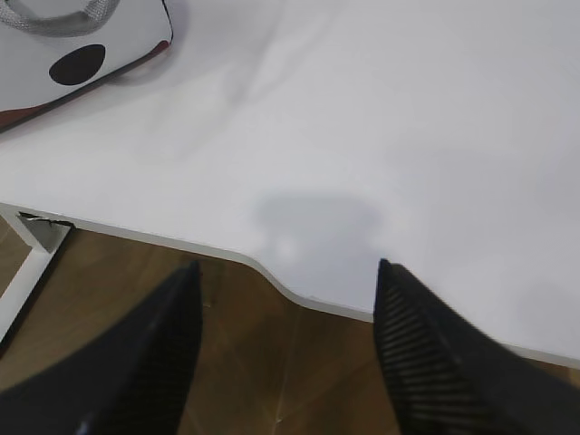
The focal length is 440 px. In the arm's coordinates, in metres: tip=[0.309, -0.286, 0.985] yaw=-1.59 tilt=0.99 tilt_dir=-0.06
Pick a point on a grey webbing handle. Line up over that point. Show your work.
Grey webbing handle: pixel (85, 22)
Going straight down, the gripper lands at: (267, 405)
Gap right in the picture ≈ -0.130 m
Gap up in the picture ≈ 0.233 m
Picture right, in the arm's axes = (cos(yaw), sin(yaw)) = (cos(-1.59), sin(-1.59)) = (-0.019, -1.000)
Picture up, in the arm's axes = (-sin(yaw), cos(yaw)) = (1.000, -0.019)
Move = gap right × picture right + gap up × picture up = -0.130 × (-0.019, -1.000) + 0.233 × (1.000, -0.019) = (0.235, 0.126) m
Target = tip + move = (0.309, -0.286) + (0.235, 0.126) = (0.544, -0.160) m
Distance to move = √(0.235² + 0.126²) = 0.267 m
Lined up already (within 0.02 m)? 0.267 ≥ 0.02, so no
